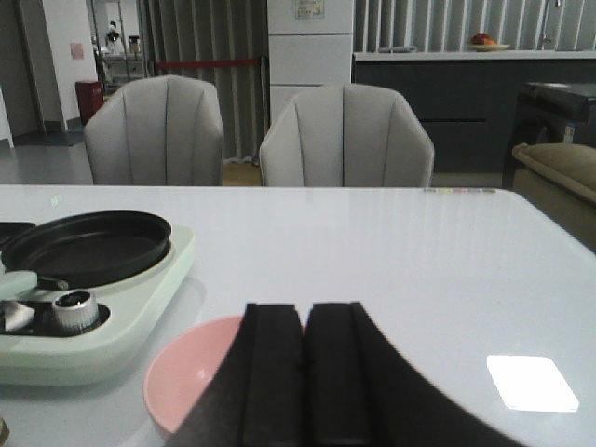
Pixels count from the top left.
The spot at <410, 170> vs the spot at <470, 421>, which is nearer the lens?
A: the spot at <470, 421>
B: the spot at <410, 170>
A
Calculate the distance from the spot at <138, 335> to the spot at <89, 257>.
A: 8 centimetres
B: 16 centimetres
B
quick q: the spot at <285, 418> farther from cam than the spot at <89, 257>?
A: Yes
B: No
B
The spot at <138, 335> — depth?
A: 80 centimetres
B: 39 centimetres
B
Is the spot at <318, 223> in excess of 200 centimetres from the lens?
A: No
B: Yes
A
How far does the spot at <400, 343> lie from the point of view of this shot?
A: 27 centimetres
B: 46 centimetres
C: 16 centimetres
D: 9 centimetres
B
